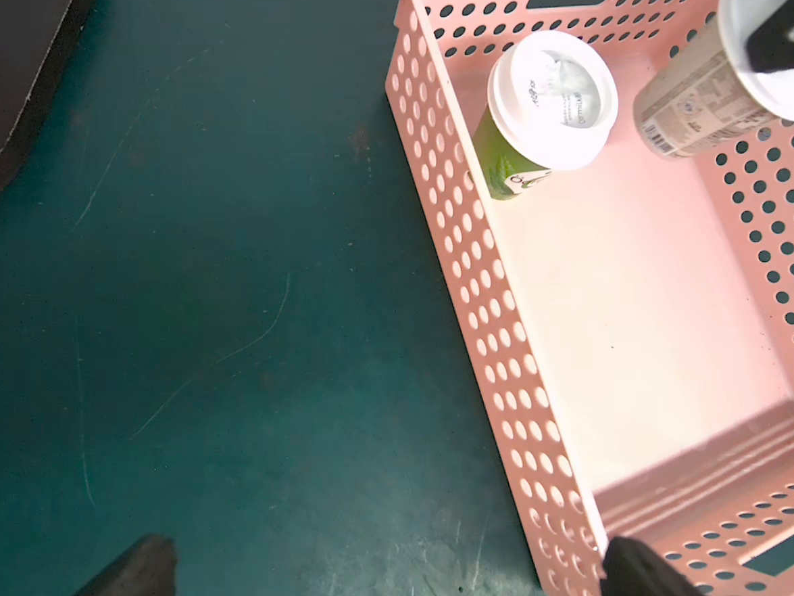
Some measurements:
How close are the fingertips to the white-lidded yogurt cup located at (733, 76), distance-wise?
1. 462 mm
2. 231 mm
2.
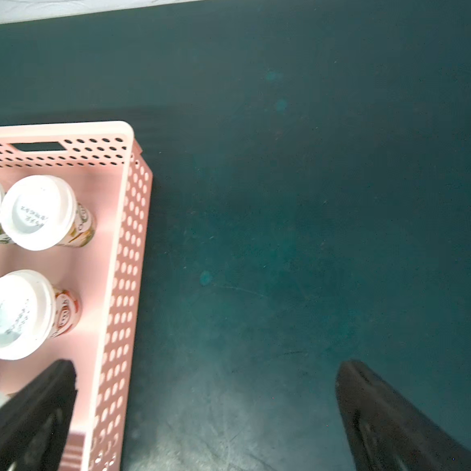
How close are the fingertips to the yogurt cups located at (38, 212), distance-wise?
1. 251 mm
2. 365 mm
1.
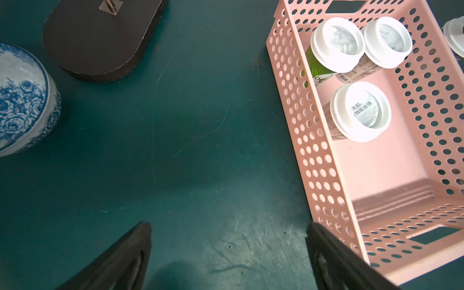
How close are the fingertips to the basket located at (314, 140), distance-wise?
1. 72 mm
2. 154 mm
2.
